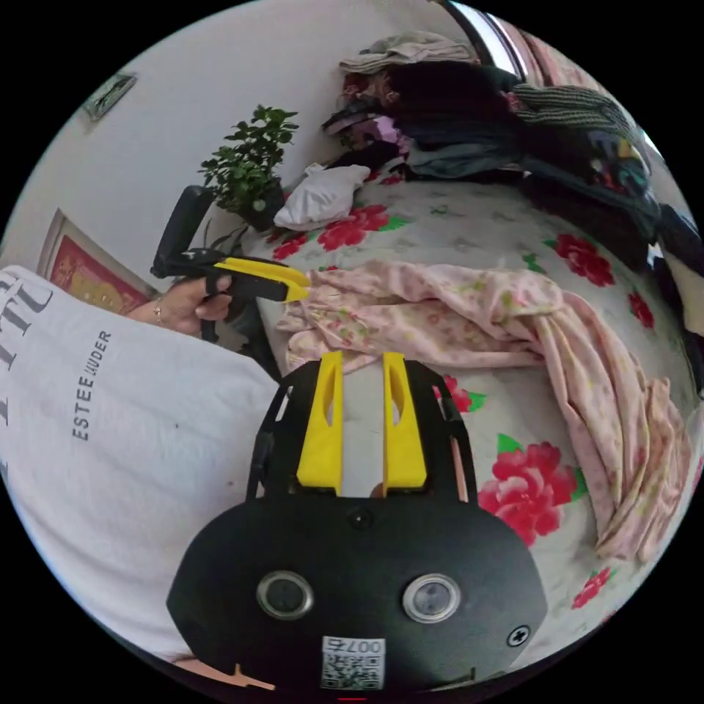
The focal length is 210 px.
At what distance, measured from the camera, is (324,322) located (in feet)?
1.22

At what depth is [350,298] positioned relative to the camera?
39.6 cm

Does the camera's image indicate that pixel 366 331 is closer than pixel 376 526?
No

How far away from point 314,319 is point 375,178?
2.410 feet

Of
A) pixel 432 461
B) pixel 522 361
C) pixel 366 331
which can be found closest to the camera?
pixel 432 461

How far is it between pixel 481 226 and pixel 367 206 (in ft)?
1.23

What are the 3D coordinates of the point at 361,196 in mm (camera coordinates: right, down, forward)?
(29, -584, 613)

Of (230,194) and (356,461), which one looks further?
(230,194)

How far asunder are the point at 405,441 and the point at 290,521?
46mm

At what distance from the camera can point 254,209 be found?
1.879 ft

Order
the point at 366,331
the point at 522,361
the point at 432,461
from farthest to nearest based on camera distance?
the point at 366,331 > the point at 522,361 > the point at 432,461

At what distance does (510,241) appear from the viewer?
325mm

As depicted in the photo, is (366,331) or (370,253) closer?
(366,331)

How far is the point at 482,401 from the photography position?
251 millimetres

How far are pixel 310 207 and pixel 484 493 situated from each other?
2.664 ft

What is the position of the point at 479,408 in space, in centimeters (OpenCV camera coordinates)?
(17.5, 6.9, 24.9)

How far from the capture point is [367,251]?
465 mm

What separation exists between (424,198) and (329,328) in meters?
0.52

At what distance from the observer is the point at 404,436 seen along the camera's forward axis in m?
0.07

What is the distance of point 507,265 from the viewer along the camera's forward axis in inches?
12.24

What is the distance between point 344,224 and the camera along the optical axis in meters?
0.57

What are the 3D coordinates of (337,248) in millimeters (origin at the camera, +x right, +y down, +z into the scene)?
(-45, -302, 519)

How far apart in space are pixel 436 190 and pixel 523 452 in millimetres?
718
